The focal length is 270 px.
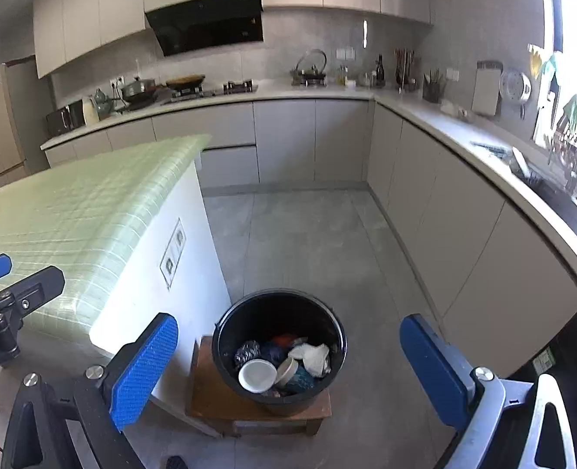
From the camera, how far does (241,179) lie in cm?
205.0

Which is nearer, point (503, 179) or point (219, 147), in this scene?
point (503, 179)

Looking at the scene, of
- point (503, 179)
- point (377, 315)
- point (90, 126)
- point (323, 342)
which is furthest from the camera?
point (90, 126)

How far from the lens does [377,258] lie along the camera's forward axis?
1538 mm

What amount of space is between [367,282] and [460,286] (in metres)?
0.54

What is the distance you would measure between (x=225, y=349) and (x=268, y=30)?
7.544ft

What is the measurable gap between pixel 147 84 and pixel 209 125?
29.36 inches

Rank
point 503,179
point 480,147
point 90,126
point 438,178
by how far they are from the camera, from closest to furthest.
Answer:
point 503,179 → point 480,147 → point 438,178 → point 90,126

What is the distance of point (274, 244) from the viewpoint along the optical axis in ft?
5.45

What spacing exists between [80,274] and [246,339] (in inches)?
14.82

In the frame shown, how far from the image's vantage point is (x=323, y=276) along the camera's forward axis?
1.44 meters

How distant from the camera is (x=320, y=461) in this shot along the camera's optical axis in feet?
2.33

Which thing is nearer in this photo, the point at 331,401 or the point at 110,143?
the point at 331,401

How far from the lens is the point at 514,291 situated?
1.996 ft

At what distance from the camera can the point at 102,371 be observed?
0.208 feet

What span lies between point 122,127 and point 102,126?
19.4 centimetres

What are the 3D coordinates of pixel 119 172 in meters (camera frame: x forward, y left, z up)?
(0.590, 0.446, 0.167)

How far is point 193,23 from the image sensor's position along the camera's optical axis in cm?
148.6

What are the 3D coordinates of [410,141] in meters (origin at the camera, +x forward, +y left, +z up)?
(1.275, -0.658, 0.503)

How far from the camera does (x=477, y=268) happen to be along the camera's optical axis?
0.82 meters

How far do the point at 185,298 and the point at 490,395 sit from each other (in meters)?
0.74

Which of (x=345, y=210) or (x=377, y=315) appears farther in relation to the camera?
(x=345, y=210)

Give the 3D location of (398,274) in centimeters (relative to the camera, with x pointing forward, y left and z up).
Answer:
(142.7, -63.2, -22.8)
